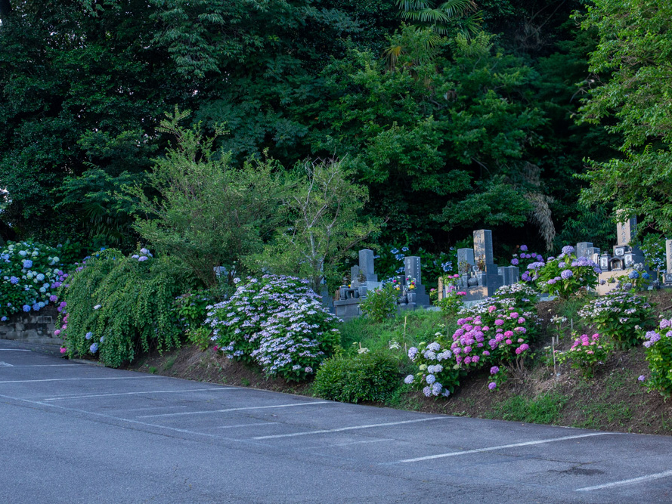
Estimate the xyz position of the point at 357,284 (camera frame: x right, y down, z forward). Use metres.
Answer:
(0.50, 0.74, 15.86)

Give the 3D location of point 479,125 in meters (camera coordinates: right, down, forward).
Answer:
(4.92, -4.33, 23.75)

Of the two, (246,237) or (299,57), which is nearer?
(246,237)

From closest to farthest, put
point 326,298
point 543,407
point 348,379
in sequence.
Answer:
point 543,407 → point 348,379 → point 326,298

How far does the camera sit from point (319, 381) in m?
11.3

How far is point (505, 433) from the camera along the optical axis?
8.07 meters

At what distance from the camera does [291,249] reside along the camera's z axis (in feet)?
47.1

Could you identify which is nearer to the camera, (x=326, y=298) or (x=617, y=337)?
(x=617, y=337)

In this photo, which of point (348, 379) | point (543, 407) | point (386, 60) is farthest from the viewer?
point (386, 60)

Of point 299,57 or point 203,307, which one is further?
point 299,57

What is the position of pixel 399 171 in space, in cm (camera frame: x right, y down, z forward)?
(214, -270, 2336)

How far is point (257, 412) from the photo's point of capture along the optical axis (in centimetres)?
967

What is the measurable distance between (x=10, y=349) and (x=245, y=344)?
24.9 ft

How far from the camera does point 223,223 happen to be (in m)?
15.0

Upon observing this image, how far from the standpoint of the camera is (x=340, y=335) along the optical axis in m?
12.7

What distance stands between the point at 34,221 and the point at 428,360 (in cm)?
1848

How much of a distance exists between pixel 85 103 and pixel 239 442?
17980mm

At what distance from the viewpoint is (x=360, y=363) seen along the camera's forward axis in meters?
10.9

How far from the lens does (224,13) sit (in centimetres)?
2221

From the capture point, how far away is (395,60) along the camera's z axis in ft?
80.6

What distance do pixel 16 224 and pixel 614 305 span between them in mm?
22468

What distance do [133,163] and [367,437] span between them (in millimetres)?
16279

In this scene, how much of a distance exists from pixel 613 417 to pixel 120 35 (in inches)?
797
